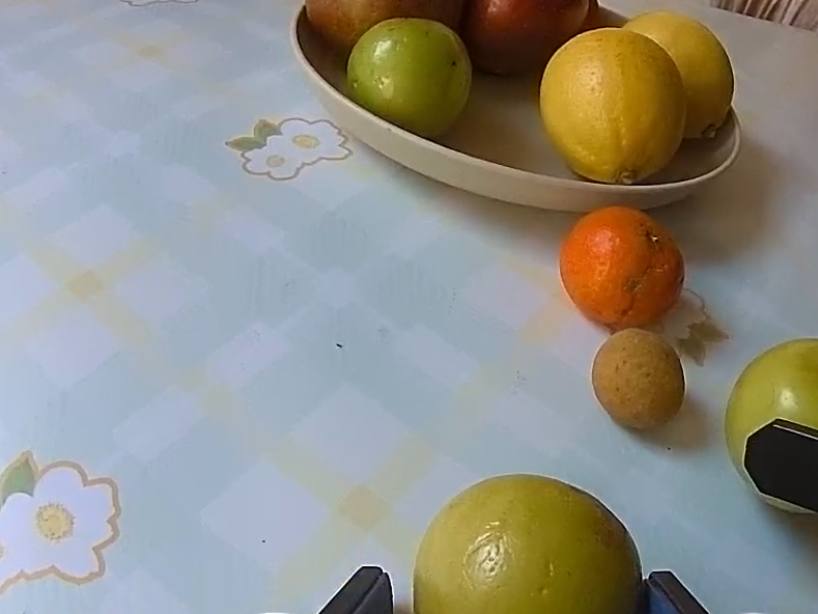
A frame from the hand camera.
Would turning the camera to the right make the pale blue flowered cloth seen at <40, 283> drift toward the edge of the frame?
yes
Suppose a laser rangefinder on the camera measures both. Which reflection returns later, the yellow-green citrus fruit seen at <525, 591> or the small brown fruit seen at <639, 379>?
the small brown fruit
